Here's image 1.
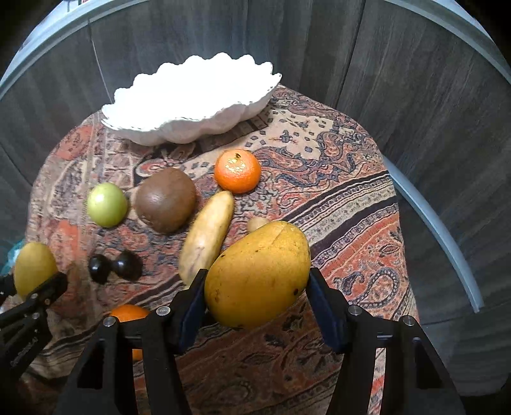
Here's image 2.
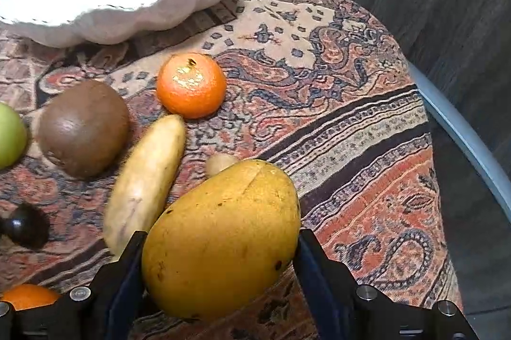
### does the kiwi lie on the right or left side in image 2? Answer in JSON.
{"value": "left"}

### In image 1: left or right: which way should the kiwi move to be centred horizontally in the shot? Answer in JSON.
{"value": "right"}

